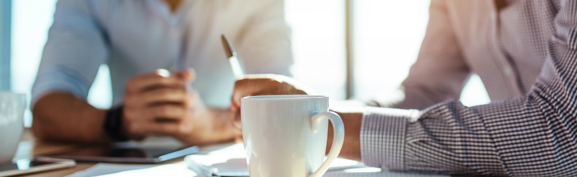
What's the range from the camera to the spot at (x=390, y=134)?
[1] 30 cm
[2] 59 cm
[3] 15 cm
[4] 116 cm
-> 2
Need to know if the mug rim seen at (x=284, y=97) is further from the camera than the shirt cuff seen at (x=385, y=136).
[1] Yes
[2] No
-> 2
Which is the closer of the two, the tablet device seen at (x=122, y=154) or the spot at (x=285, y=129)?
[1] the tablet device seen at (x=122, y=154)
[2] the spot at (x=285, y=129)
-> 2
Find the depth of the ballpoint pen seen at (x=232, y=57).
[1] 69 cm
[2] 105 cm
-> 1
